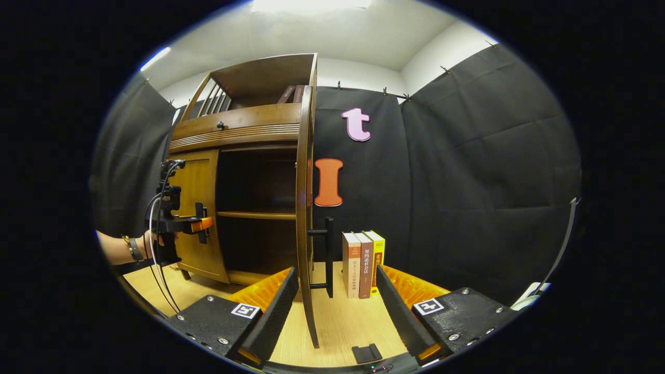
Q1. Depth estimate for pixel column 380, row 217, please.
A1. Roughly 102.6 cm from the viewpoint.

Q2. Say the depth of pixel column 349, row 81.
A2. About 157.9 cm.

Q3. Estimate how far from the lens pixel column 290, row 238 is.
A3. 81.0 cm, roughly.

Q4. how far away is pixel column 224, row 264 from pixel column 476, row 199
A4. My estimate is 111.3 cm.

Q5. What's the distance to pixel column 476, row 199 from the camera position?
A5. Depth: 58.2 cm.

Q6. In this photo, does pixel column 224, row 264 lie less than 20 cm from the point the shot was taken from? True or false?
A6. false

